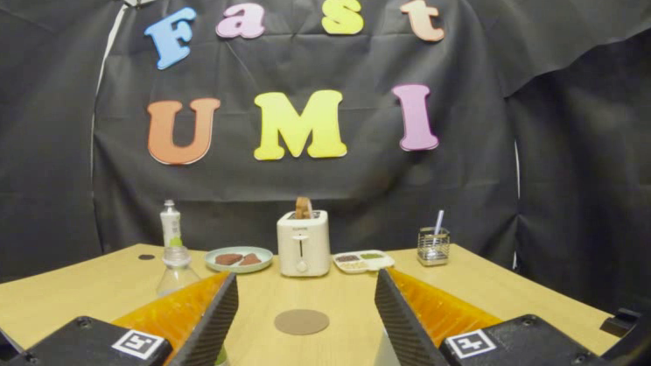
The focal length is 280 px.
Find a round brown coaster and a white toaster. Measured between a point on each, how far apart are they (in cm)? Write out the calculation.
Round brown coaster: at (300, 321), depth ≈ 40.5 cm
White toaster: at (304, 244), depth ≈ 63.6 cm
Offset across the image ≈ 8.9 cm
Depth offset = 63.6 - 40.5 = 23.1 cm
Total distance = √(offset across the image² + depth offset²) = √(8.9² + 23.1²) = 24.8 cm
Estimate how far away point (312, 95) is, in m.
1.055
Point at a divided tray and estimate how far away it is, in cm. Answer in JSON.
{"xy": [364, 261], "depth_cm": 68.5}
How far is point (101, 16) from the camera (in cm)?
88.8
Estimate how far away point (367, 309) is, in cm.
44.1
